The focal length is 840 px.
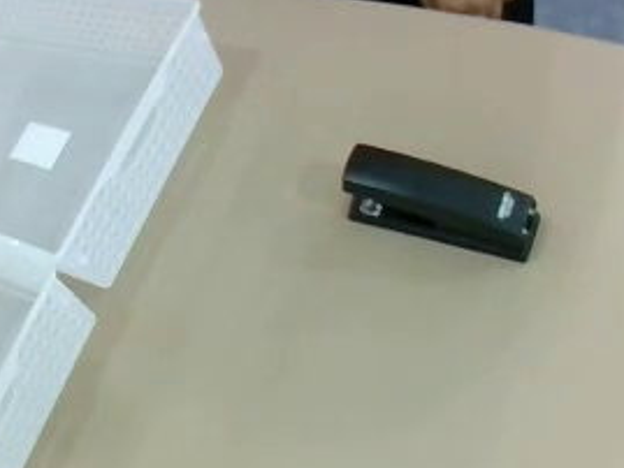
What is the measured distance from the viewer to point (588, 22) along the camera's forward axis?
166.0 centimetres

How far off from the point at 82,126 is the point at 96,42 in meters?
0.076

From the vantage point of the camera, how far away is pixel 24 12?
2.249ft

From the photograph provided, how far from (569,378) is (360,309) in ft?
0.441

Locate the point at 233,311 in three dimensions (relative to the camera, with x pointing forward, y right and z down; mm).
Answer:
(541, -51, 50)

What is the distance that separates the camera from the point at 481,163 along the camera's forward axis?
534 mm

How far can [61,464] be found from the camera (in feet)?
1.733

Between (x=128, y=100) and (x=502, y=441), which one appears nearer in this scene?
(x=502, y=441)

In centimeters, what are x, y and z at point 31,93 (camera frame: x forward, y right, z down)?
(69.2, -23.9, -12.3)

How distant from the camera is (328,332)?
0.514 m

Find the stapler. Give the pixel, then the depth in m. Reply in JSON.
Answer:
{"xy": [439, 198], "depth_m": 0.481}

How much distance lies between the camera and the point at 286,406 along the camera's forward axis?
1.646 feet

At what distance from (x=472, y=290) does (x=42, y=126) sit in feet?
1.253

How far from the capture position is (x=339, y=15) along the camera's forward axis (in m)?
0.624

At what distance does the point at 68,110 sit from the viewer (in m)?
0.668

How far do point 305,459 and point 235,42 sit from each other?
0.329 meters

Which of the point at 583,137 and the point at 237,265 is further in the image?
the point at 237,265

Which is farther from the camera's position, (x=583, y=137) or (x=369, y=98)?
(x=369, y=98)
